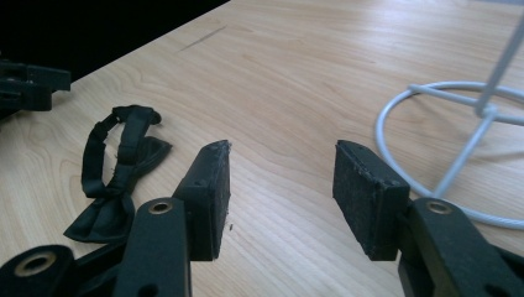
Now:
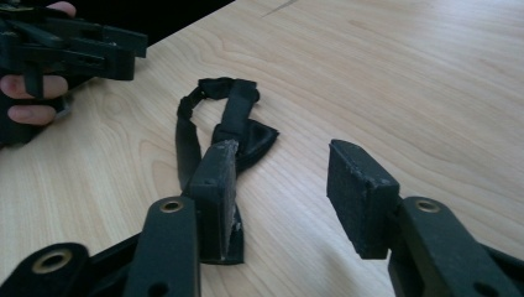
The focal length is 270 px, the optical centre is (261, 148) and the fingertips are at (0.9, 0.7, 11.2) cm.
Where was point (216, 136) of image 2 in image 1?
[118, 151]
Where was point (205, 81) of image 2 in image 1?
[118, 108]
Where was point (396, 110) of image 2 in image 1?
[260, 122]
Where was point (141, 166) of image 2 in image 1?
[60, 181]
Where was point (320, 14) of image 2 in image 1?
[222, 49]
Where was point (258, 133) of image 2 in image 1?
[155, 146]
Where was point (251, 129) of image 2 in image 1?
[150, 143]
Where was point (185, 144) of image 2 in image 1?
[94, 159]
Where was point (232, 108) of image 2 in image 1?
[130, 129]
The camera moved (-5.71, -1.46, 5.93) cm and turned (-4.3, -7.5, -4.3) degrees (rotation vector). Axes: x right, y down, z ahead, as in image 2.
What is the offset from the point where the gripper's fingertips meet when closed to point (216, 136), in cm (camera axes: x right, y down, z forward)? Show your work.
Same point in image 1: (118, 151)
Lens distortion: small
Corrected for the turn = (118, 151) rotated by (4.3, 7.5, 4.3) degrees = (161, 122)
Disparity in x = 161 - 216 = -55 px
Pixels from centre = 161 - 261 = -100 px
Depth = (focal length * move right - pixels from centre * move ahead) / disparity = (270 * (-5.71) - (-100) * 5.93) / (-55) = (-1541.7 - (-593)) / (-55) = -948.7 / (-55) = 17.2 cm
Right of the camera = (x - centre x) * depth / focal length = (216 - 261) * 17.2 / 270 = -2.9 cm
Down from the camera = (y - centre y) * depth / focal length = (136 - 148) * 17.2 / 270 = -0.8 cm
From the fingertips = (right, down, depth) - fingertips = (-2.9, -0.8, 17.2) - (0.9, 0.7, 11.2) = (-3.8, -1.5, 6.0) cm
Between the fingers? no
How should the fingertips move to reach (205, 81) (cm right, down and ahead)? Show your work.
Same point in image 1: (118, 108)
Lens distortion: small
Corrected for the turn = (118, 108) rotated by (4.3, 7.5, 4.3) degrees = (163, 81)
Disparity in x = 163 - 205 = -42 px
Pixels from centre = 163 - 261 = -98 px
Depth = (focal length * move right - pixels from centre * move ahead) / disparity = (270 * (-5.71) - (-98) * 5.93) / (-42) = (-1541.7 - (-581.14)) / (-42) = -960.56 / (-42) = 22.9 cm
Right of the camera = (x - centre x) * depth / focal length = (205 - 261) * 22.9 / 270 = -4.7 cm
Down from the camera = (y - centre y) * depth / focal length = (81 - 148) * 22.9 / 270 = -5.7 cm
From the fingertips = (right, down, depth) - fingertips = (-4.7, -5.7, 22.9) - (0.9, 0.7, 11.2) = (-5.6, -6.4, 11.7) cm
Between the fingers? no
